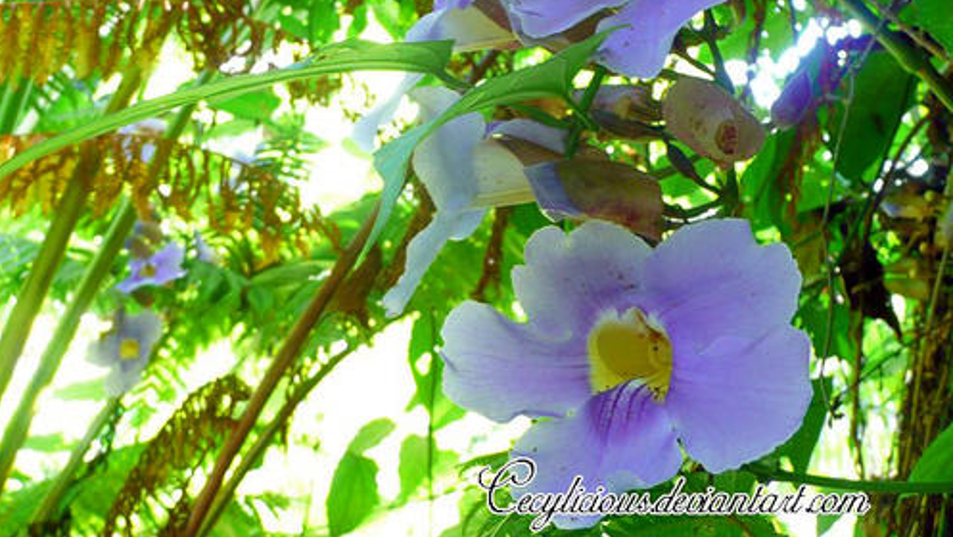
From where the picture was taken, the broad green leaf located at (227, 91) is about 12.8 inches away.
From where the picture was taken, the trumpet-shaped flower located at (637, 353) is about 14.0 inches away.
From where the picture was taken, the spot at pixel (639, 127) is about 14.6 inches away.
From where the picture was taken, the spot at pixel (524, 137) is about 14.3 inches away.
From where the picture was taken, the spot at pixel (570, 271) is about 13.8 inches away.
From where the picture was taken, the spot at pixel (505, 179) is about 14.5 inches away.
